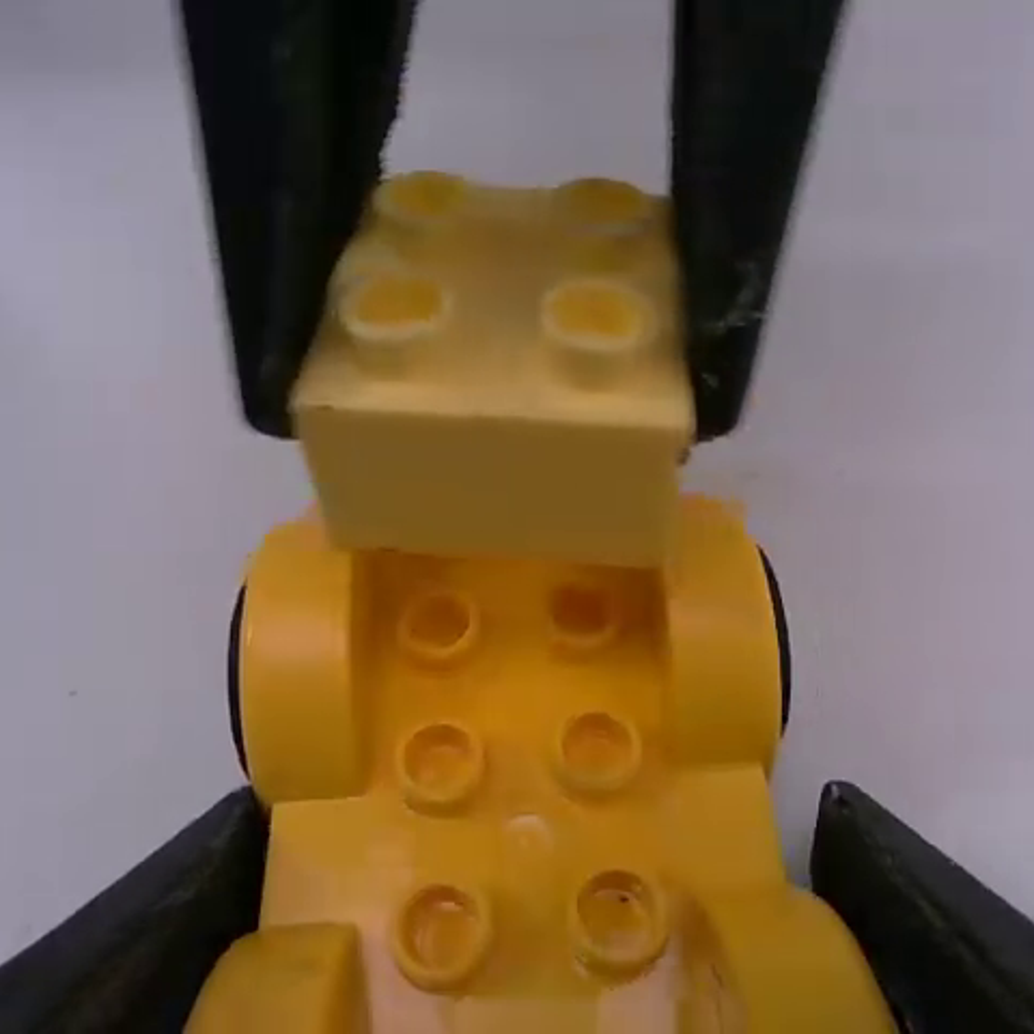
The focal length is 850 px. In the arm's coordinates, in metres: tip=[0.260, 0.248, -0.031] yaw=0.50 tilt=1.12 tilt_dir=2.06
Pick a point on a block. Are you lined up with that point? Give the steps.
Block: pixel (496, 466)
Going straight down, the gripper lands at: (549, 836)
Error right in the picture ≈ -0.004 m
Error up in the picture ≈ 0.017 m
Picture right, in the arm's axes = (cos(yaw), sin(yaw)) = (cos(0.50), sin(0.50)) = (0.878, 0.479)
Picture up, in the arm's axes = (-sin(yaw), cos(yaw)) = (-0.479, 0.878)
Move = error right × picture right + error up × picture up = -0.004 × (0.878, 0.479) + 0.017 × (-0.479, 0.878) = (-0.012, 0.013) m
Target = tip + move = (0.260, 0.248) + (-0.012, 0.013) = (0.248, 0.261) m
Distance to move = √((-0.012)² + 0.013²) = 0.018 m
Lined up (within 0.02 m)? 0.018 < 0.02, so yes
